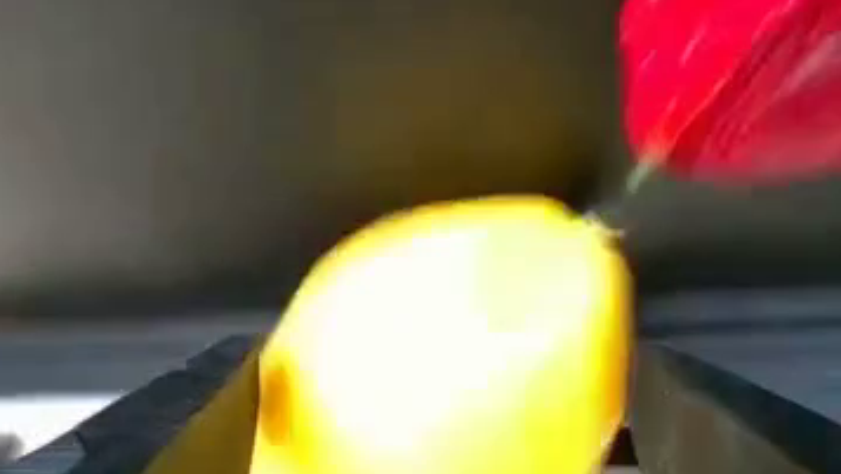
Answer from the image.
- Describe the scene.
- A bright, overexposed rounded object fills the lower middle of the view, with dark gripper parts on either side of it. Another colorful object with a short stem-like tip is partly visible at the top right. The background is dark and blurry.
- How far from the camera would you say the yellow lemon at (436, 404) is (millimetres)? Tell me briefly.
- 102 mm.
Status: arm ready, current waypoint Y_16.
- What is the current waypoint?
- The current waypoint is Y_16.
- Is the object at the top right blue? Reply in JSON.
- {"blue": false, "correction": "The object at the top right is red."}
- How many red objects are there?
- There is one red object.
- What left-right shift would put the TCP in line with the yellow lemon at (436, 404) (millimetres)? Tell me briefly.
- For the yellow lemon at (436, 404): 3 mm to the left.
